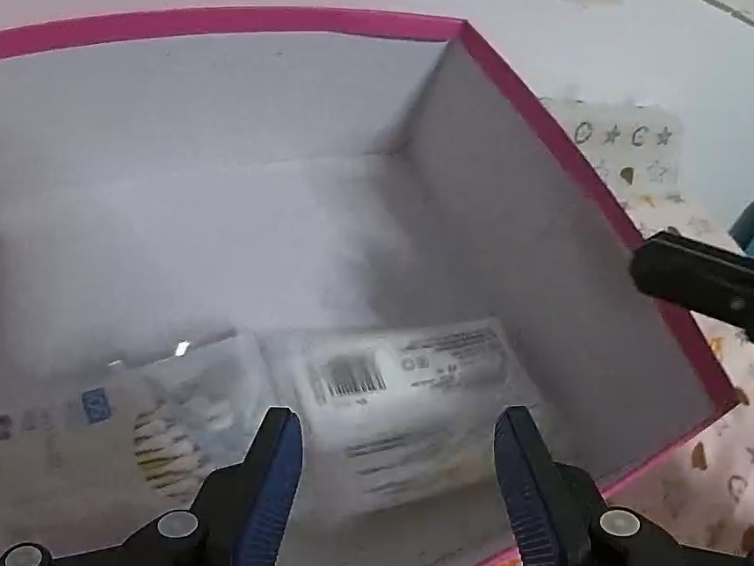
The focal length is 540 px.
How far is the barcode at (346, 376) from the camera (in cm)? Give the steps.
Actual span ~ 2.5 cm
Endpoints: (326, 380), (378, 371)
Span in the image = sqrt((378 - 326)**2 + (380 - 371)**2) = 53 px
Depth = focal length * actual span / span in the image = 540 * 2.5 / 53 = 25.5 cm
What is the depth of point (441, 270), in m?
0.302
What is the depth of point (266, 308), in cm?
25.3
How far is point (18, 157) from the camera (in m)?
0.218
